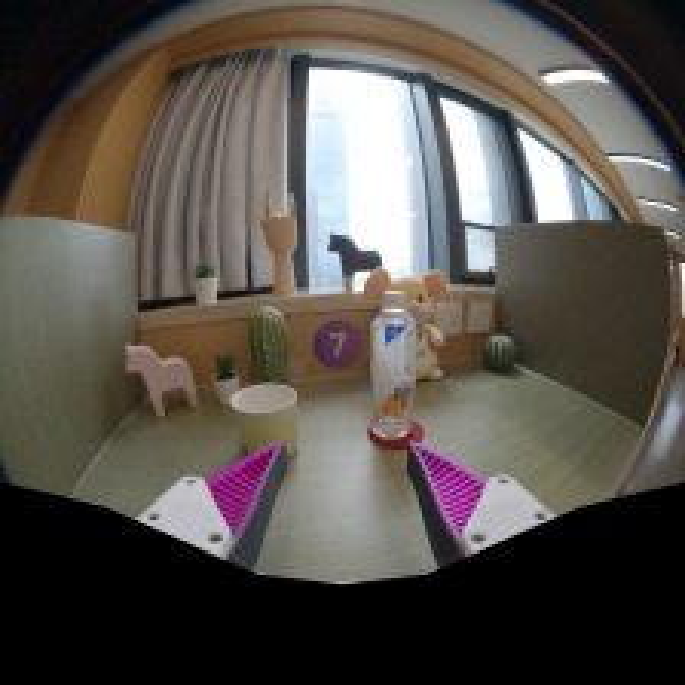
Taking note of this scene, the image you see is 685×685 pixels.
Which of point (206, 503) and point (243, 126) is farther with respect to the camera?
point (243, 126)

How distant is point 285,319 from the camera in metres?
0.598

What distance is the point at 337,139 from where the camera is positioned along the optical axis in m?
1.052

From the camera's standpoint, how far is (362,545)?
204 millimetres

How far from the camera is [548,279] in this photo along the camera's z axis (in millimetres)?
497

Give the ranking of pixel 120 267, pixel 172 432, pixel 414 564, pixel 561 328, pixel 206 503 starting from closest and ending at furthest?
pixel 206 503 → pixel 414 564 → pixel 172 432 → pixel 120 267 → pixel 561 328

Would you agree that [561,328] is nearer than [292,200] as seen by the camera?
Yes

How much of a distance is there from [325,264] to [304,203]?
0.301 metres

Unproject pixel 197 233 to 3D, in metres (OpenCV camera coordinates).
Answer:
(-0.478, -0.352, 0.728)

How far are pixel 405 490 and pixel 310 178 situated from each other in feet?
4.086

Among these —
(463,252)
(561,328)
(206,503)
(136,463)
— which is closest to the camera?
(206,503)

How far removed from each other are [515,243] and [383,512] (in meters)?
0.713

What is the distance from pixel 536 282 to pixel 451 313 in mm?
259

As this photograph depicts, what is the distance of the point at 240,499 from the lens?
9.0 cm

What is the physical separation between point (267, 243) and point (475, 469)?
668mm

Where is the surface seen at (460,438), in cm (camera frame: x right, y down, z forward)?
(18.1, 15.1, 36.8)

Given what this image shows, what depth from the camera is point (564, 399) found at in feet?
1.376

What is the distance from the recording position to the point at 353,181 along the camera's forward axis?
113.4cm

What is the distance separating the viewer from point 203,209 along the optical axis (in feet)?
2.378

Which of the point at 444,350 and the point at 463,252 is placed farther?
the point at 463,252

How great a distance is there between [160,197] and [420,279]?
35.15 inches

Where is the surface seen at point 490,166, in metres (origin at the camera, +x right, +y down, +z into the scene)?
(0.959, -1.139, 1.249)

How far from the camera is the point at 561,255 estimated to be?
0.440 metres
